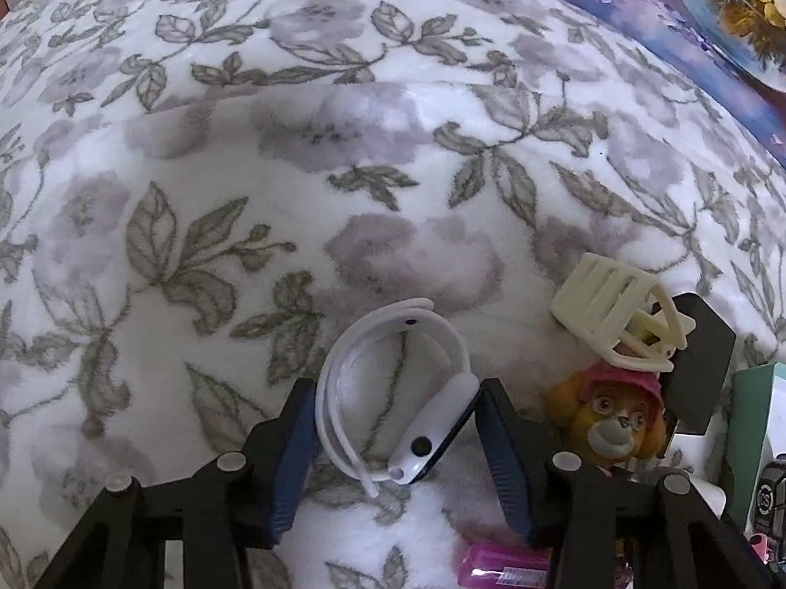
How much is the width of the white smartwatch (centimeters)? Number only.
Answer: 5.7
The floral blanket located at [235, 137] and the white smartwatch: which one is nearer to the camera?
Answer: white smartwatch
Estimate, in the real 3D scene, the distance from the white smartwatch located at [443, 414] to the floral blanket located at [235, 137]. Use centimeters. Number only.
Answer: 14.6
